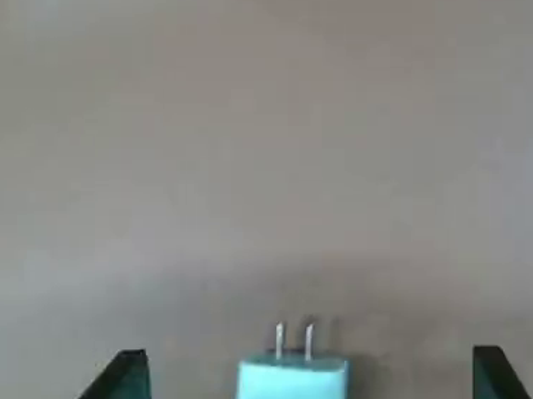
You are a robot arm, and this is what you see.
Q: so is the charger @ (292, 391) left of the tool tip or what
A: Yep
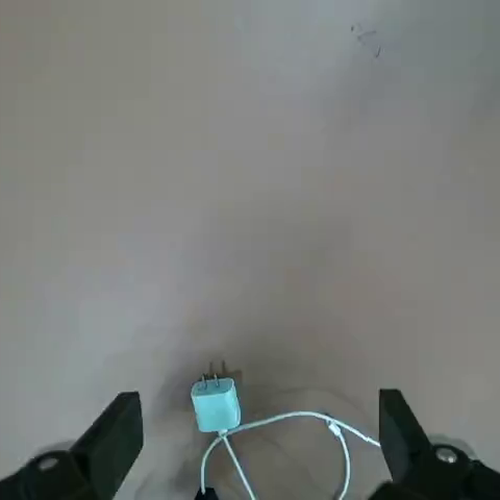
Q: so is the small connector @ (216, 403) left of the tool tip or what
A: Yep
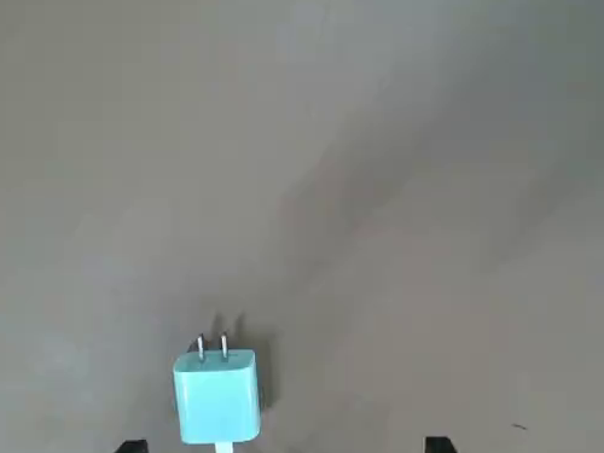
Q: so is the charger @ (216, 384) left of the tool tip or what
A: Yep
